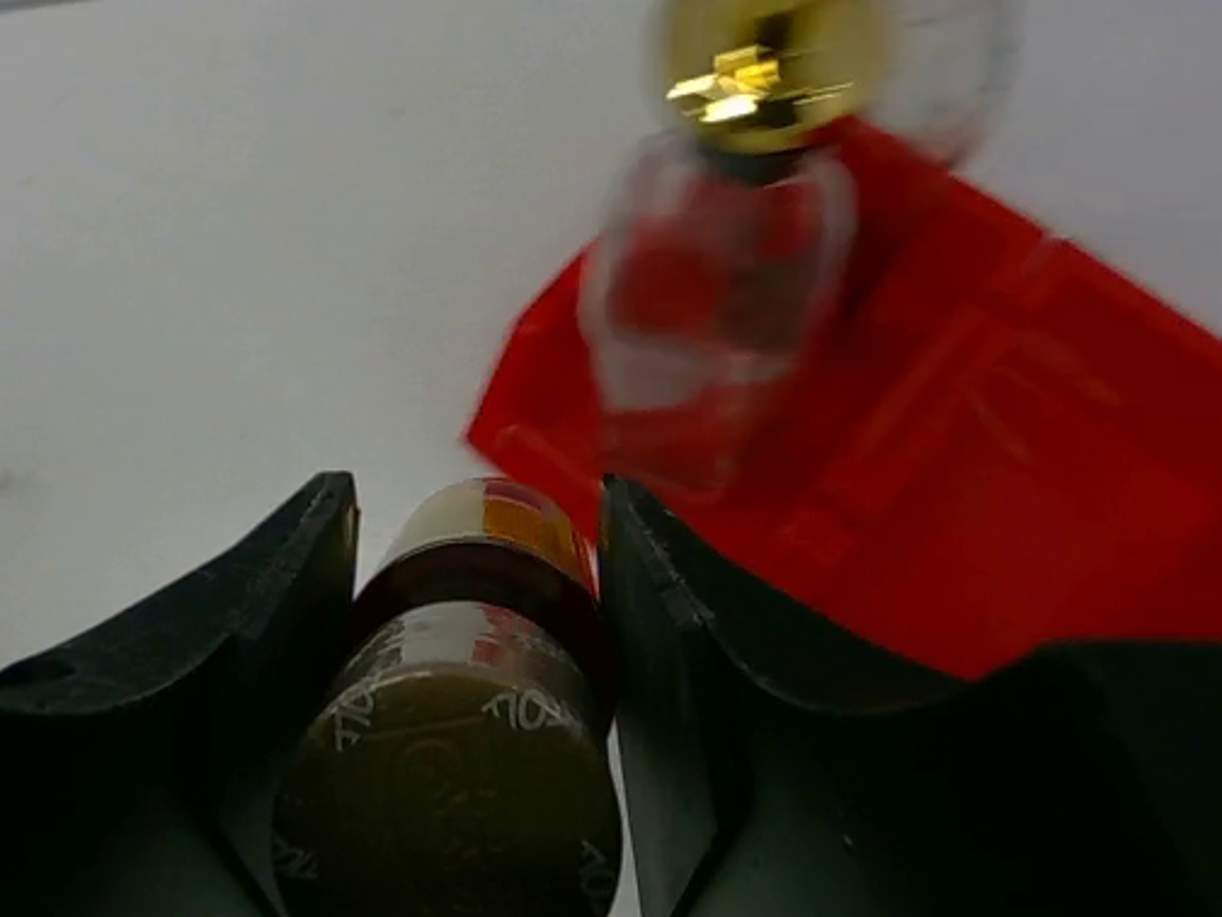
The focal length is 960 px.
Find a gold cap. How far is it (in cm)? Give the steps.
Location: (447, 801)
Opposite edges: (287, 775), (609, 775)
Span in pixels = 609 − 287 = 322 px
True span ≈ 2.7 cm
Depth = focal length × true span ÷ span in pixels = 960 × 2.7 ÷ 322 = 8.0 cm
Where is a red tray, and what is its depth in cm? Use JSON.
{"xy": [1007, 464], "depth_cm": 35.9}
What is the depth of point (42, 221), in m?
0.452
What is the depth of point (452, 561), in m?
0.110
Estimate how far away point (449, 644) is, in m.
0.084
